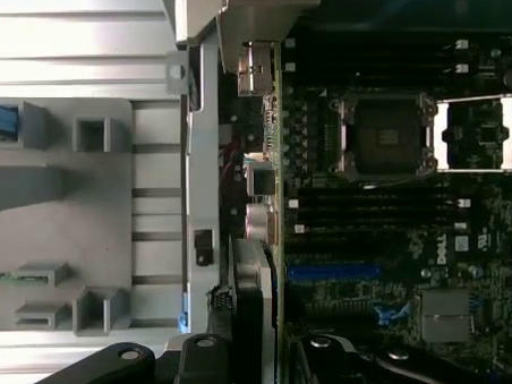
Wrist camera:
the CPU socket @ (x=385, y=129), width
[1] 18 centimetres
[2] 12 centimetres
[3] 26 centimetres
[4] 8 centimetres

4

